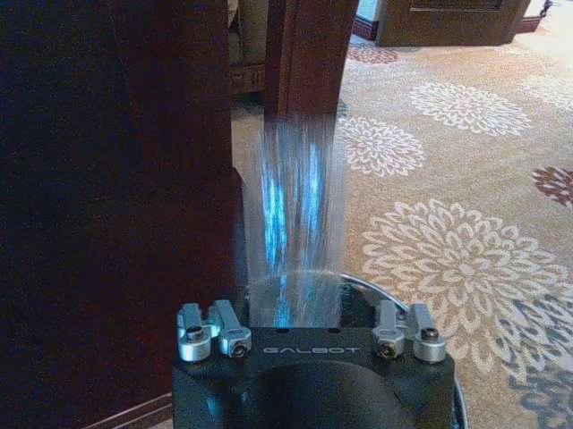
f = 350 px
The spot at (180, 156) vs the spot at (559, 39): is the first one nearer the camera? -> Yes.
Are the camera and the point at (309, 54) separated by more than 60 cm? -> No.
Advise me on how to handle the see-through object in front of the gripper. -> Hold it gently and avoid squeezing hard.
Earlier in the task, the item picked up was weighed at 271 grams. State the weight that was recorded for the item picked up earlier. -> 271 grams
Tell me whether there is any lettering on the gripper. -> Yes, there is lettering on the gripper.
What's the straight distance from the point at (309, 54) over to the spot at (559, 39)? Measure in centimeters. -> 263.7
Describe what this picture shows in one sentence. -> A black gripper holds a blurry, see-through object with bluish streaks above a round-rimmed container, beside dark wooden furniture on a beige carpet with flower patterns.
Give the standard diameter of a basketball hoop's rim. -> 18 inches (about 46 cm)
